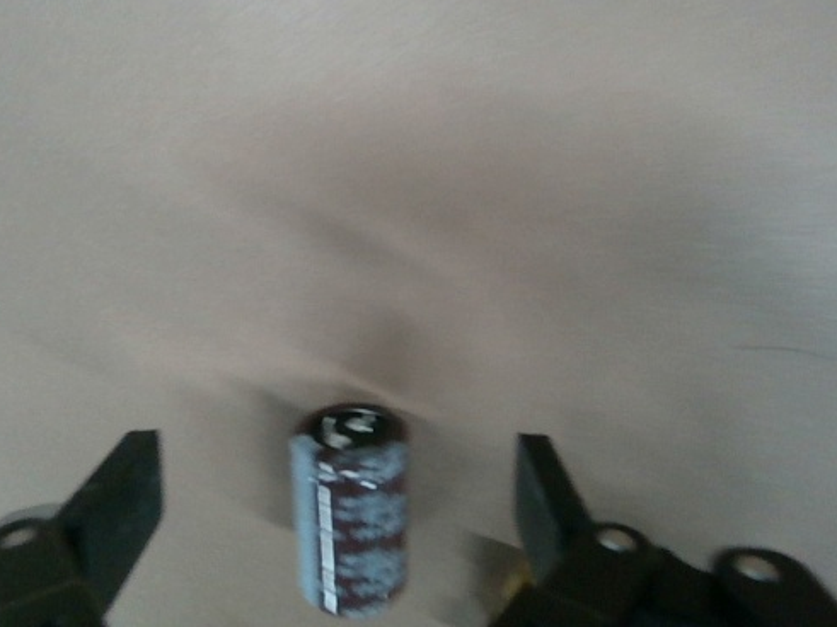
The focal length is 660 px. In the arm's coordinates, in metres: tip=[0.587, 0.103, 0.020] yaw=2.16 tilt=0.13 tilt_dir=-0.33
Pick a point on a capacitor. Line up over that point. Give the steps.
Capacitor: pixel (348, 448)
Going straight down, the gripper lands at: (337, 473)
Error right in the picture ≈ 0.003 m
Error up in the picture ≈ 0.005 m
Picture right, in the arm's axes = (cos(yaw), sin(yaw)) = (cos(2.16), sin(2.16)) = (-0.556, 0.831)
Picture up, in the arm's axes = (-sin(yaw), cos(yaw)) = (-0.831, -0.556)
Move = error right × picture right + error up × picture up = 0.003 × (-0.556, 0.831) + 0.005 × (-0.831, -0.556) = (-0.006, 0.000) m
Goal = tip + move = (0.587, 0.103) + (-0.006, 0.000) = (0.581, 0.103) m
Length of the move = √((-0.006)² + 0.000²) = 0.006 m
Lined up to begin with (within 0.02 m)? 0.006 < 0.02, so yes
